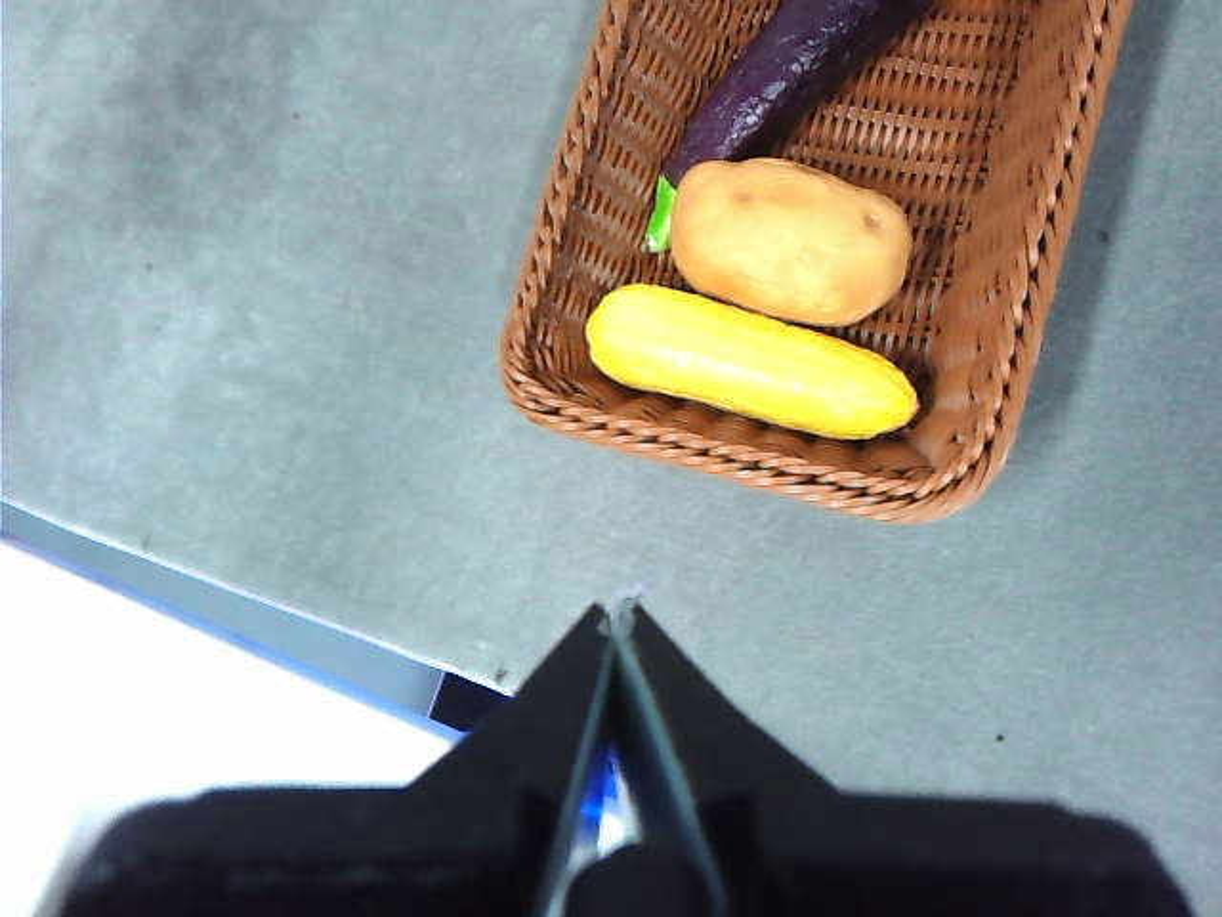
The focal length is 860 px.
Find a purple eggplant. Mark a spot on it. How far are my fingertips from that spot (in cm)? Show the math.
Where the fingertips would meet: pixel (625, 622), depth ≈ 13.4 cm
Purple eggplant: pixel (793, 79), depth ≈ 34.4 cm
Forward = object depth - fingertip depth = 34.4 - 13.4 = 21.0 cm
Right of the fingertips ≈ 6.7 cm
Down from the fingertips ≈ -17.6 cm
Total distance = √(forward² + right² + down²) = √(21.0² + 6.7² + (-17.6)²) = 28.2 cm
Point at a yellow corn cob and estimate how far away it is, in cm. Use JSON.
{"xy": [749, 363], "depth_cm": 32.4}
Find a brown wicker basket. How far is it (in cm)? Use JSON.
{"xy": [991, 306], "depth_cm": 30.3}
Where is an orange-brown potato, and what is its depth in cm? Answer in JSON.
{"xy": [789, 241], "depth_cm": 30.9}
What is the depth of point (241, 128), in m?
0.480
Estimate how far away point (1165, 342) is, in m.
0.333
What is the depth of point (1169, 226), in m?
0.339
